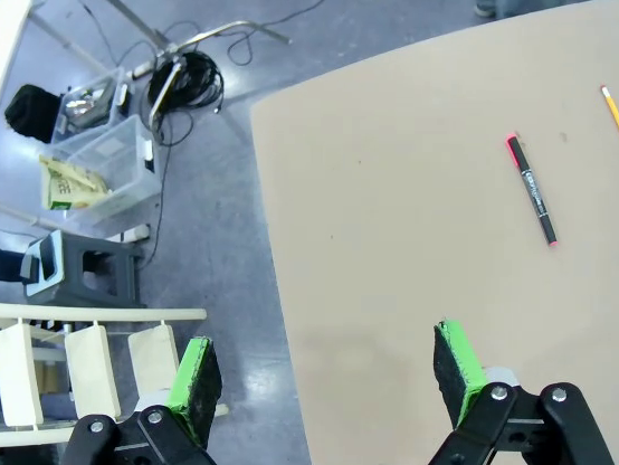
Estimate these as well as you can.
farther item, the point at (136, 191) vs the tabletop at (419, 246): The point at (136, 191)
